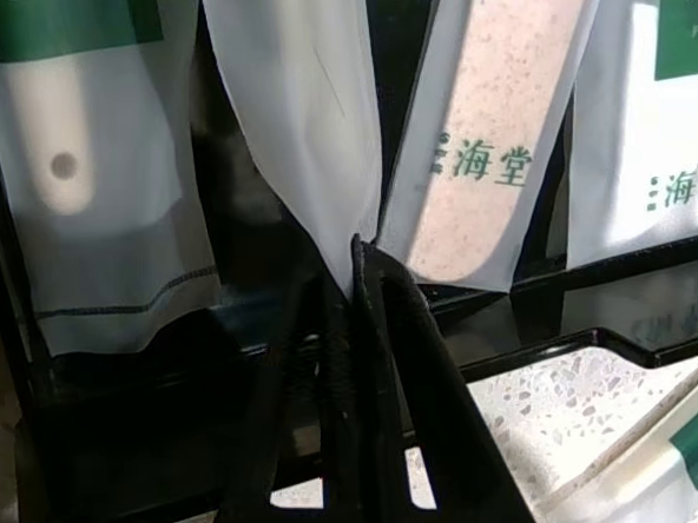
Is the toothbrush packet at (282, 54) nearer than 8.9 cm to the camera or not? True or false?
False.
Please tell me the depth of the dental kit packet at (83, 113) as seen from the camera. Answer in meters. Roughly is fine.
0.13 m.
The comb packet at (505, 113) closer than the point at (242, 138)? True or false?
False.
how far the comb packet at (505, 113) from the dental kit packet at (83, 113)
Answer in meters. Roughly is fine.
0.09 m.
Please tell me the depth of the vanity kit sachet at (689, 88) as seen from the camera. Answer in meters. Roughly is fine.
0.19 m.
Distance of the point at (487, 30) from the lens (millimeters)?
167 mm.
